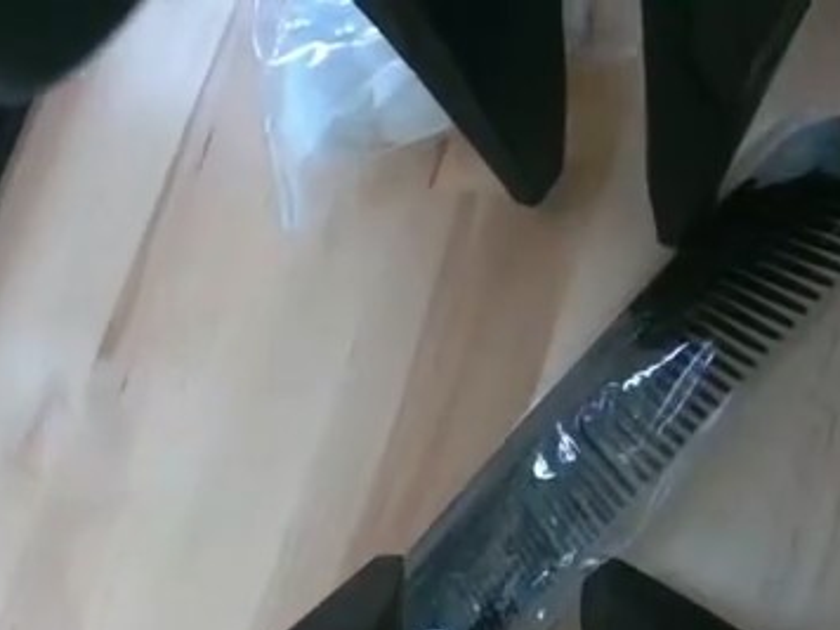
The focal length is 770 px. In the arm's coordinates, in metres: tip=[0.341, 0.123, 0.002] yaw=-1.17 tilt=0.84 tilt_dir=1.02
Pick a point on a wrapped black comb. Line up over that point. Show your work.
Wrapped black comb: pixel (666, 402)
Where the gripper would land: (516, 568)
Offset right in the image: about 0.023 m
Offset up in the image: about 0.022 m
Image right, in the arm's axes = (cos(yaw), sin(yaw)) = (cos(-1.17), sin(-1.17)) = (0.390, -0.921)
Image up, in the arm's axes = (-sin(yaw), cos(yaw)) = (0.921, 0.390)
Move = offset right * image right + offset up * image up = 0.023 * (0.390, -0.921) + 0.022 * (0.921, 0.390) = (0.029, -0.013) m
Target = tip + move = (0.341, 0.123) + (0.029, -0.013) = (0.370, 0.110) m
Distance to move = sqrt(0.029^2 + (-0.013)^2) = 0.032 m
Lined up to begin with (within 0.02 m)? 0.032 >= 0.02, so no
